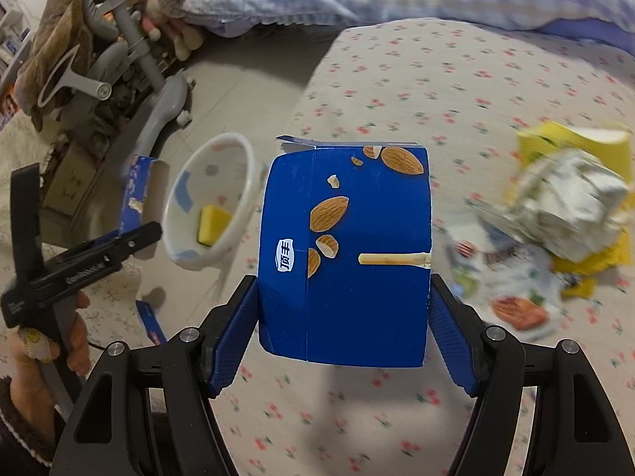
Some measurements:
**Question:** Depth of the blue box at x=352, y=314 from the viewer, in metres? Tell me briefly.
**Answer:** The estimated depth of the blue box at x=352, y=314 from the camera is 0.10 m.

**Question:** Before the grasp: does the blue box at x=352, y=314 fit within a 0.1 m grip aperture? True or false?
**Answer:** True

